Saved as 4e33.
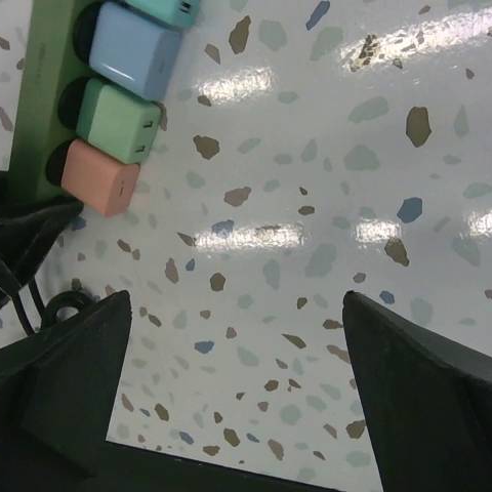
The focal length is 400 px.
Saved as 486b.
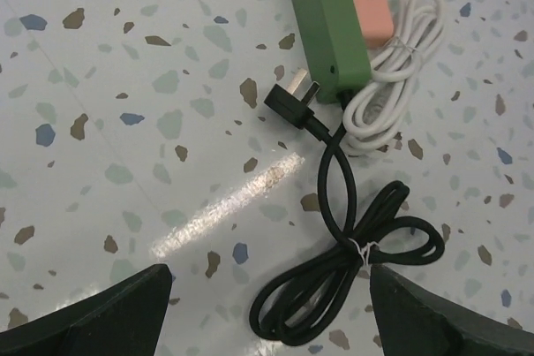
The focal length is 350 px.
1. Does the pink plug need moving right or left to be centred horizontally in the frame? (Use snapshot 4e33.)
right
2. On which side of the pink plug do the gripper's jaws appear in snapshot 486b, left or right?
left
